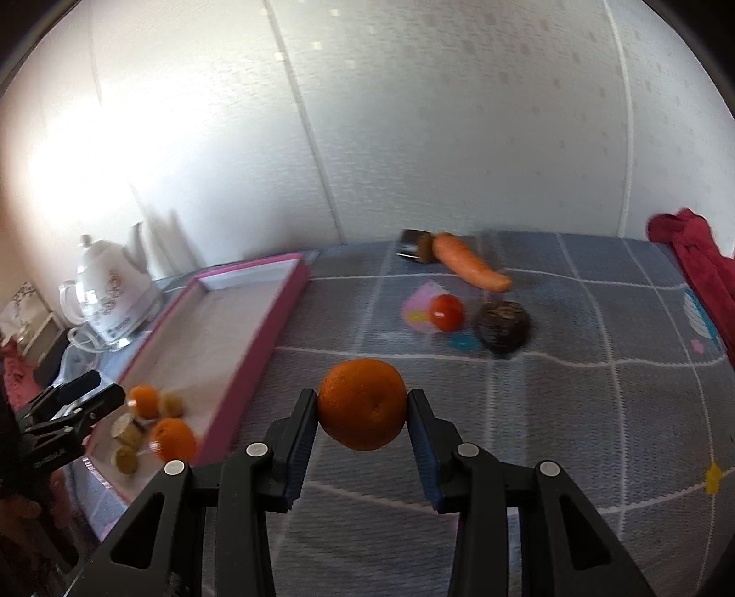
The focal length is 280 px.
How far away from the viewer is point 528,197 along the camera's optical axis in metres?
0.27

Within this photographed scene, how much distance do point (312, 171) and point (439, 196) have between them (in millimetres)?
158

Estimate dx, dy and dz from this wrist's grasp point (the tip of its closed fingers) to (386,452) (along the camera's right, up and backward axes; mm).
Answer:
(14, -43, -25)

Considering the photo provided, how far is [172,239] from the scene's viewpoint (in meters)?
0.44

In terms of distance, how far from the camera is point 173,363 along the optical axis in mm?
269

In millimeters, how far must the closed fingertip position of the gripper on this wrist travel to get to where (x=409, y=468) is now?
58

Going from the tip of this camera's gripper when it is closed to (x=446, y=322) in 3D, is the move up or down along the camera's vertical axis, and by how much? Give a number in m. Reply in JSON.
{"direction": "up", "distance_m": 0.034}

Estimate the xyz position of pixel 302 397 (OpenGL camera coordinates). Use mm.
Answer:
(-24, -31, -108)

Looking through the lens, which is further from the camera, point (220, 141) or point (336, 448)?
point (220, 141)

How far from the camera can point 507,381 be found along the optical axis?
6.43 inches

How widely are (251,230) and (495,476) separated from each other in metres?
0.43

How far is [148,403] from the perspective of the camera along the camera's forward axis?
0.20 meters

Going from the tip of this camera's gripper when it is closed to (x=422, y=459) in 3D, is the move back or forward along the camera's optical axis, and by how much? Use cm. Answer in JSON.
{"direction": "back", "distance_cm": 4.5}

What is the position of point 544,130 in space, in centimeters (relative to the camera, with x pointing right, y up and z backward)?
(19.8, 20.4, -20.4)

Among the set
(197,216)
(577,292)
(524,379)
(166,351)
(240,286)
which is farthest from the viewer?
(197,216)

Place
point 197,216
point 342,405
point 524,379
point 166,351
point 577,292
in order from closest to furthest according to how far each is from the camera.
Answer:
point 342,405 < point 524,379 < point 577,292 < point 166,351 < point 197,216

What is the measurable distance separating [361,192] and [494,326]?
0.23m

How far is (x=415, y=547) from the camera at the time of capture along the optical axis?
0.11 metres

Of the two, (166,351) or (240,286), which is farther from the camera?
(240,286)

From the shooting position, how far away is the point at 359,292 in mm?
278

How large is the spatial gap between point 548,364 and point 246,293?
1.081ft

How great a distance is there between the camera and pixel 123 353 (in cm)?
32.6

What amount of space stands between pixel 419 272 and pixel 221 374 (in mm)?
219

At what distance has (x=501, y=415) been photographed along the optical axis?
0.488ft

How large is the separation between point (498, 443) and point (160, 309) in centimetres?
50.2

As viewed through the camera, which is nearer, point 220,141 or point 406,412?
point 406,412

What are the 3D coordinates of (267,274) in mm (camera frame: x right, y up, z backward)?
(-117, 55, -334)
